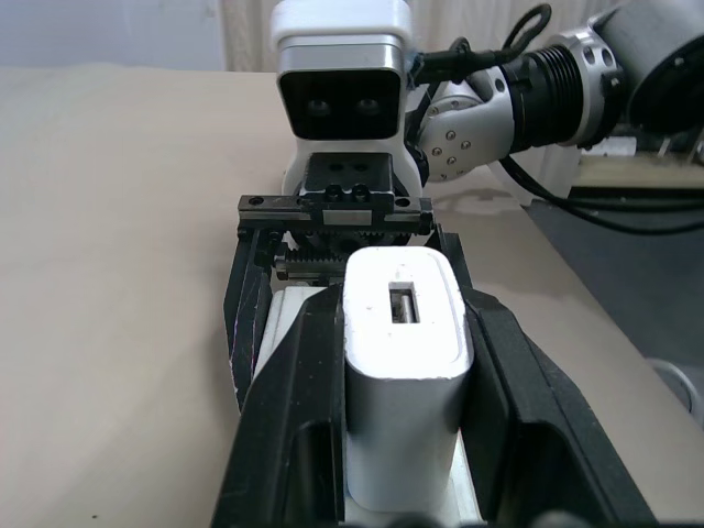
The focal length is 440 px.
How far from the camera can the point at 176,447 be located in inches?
5.66

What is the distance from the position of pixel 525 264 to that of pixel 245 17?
0.934 m

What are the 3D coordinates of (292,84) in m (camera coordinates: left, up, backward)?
(0.020, 0.060, -0.143)

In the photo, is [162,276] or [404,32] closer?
[404,32]

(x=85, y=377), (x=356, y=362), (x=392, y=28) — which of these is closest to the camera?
(x=356, y=362)

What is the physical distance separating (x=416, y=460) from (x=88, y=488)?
111 millimetres

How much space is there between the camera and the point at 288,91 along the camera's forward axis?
14.7 centimetres

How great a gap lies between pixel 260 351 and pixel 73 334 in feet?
0.327

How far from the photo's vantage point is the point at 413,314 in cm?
8.4

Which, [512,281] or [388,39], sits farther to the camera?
[512,281]

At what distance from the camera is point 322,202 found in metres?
0.165

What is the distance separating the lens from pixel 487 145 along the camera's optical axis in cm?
25.9

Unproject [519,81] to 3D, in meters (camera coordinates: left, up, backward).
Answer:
(-0.094, 0.103, -0.242)

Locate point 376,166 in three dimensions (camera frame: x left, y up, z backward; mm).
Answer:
(-10, 39, -174)

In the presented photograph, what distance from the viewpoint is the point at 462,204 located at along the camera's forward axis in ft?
0.995

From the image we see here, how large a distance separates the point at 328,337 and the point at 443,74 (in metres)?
0.127

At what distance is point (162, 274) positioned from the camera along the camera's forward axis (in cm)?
21.6

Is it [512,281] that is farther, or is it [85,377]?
[512,281]

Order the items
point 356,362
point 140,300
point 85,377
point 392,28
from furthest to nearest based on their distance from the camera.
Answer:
point 140,300 → point 85,377 → point 392,28 → point 356,362

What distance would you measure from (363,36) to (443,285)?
0.091 m

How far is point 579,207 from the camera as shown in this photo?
0.321 metres

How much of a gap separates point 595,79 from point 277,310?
0.216 meters

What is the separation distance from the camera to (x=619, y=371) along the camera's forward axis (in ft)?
0.610
